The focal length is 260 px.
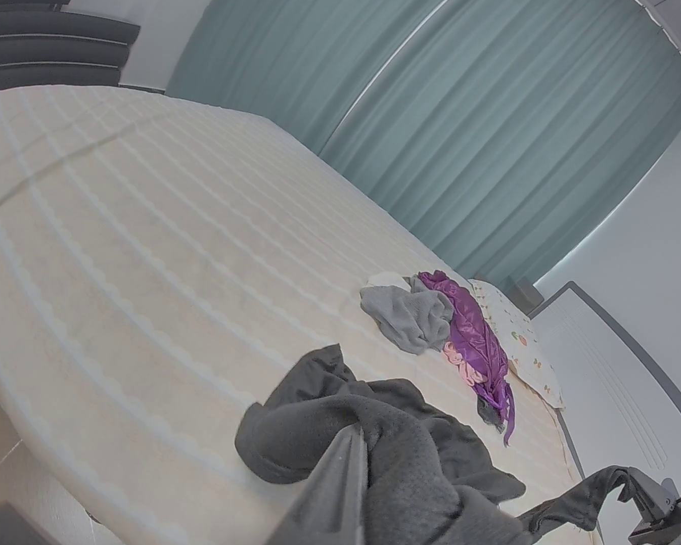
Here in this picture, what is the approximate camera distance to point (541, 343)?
3.528ft

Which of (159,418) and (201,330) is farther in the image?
(201,330)

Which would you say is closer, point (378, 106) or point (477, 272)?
point (378, 106)

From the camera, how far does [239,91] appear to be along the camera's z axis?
1688 millimetres

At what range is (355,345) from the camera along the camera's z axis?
436 mm

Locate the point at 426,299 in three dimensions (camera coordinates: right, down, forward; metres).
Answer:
(0.177, 0.053, 0.517)

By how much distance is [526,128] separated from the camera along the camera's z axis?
122.4 cm

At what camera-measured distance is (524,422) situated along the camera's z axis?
0.569 meters

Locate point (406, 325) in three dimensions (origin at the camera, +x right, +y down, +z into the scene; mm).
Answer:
(126, 101, 483)

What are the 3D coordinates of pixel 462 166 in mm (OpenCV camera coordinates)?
(721, -661, 1433)

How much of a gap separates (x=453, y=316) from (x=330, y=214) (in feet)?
1.589

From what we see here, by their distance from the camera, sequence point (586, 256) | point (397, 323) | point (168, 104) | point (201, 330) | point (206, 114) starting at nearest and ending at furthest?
point (201, 330)
point (397, 323)
point (168, 104)
point (206, 114)
point (586, 256)

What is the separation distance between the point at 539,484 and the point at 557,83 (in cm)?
197.0

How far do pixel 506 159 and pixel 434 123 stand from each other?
48.7 centimetres

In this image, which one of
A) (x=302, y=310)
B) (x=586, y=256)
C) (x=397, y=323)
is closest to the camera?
(x=302, y=310)

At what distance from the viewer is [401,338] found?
48.7cm

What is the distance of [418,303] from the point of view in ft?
1.701

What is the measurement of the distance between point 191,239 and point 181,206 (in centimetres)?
9.0

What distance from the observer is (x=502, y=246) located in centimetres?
154.3

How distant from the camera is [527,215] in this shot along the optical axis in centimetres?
141.6

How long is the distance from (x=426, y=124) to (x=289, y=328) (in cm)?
153.6

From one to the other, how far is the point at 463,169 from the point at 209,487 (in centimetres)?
173.3

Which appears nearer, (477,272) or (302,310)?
(302,310)
